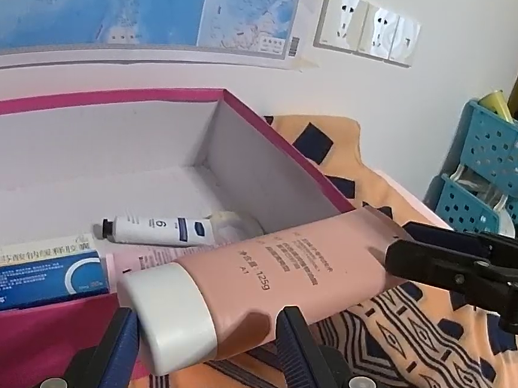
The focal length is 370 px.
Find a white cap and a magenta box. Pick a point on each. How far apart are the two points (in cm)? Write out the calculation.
White cap: pixel (165, 298), depth ≈ 12.1 cm
Magenta box: pixel (29, 169), depth ≈ 34.8 cm
Offset across the image ≈ 18.9 cm
Depth offset = 34.8 - 12.1 = 22.7 cm
Distance = sqrt(offset across the image^2 + depth offset^2) = sqrt(18.9^2 + 22.7^2) = 29.5 cm
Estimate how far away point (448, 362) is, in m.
0.273
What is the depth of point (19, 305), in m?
0.230
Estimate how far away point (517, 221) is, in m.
0.843
